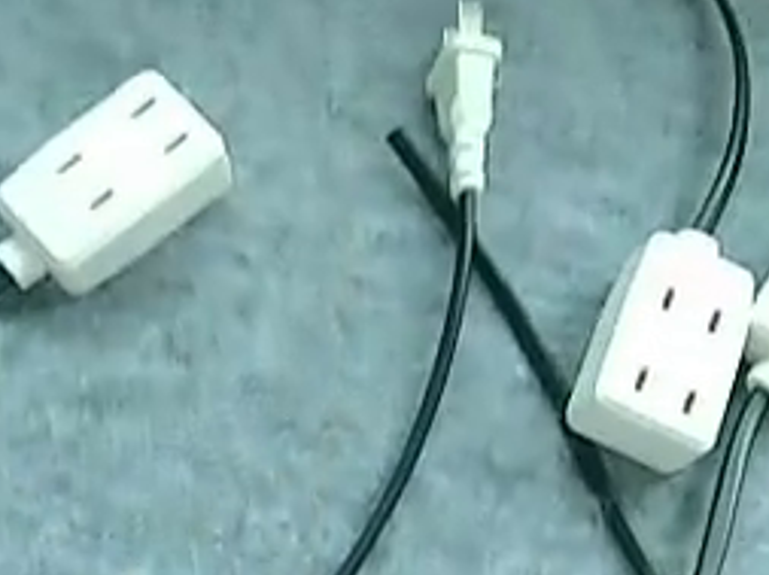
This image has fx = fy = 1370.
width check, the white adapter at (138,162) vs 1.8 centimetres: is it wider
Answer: Yes.
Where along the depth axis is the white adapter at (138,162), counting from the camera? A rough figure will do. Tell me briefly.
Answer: Looks like 31 centimetres.
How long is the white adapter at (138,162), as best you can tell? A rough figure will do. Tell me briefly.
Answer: It measures roughly 6 centimetres.
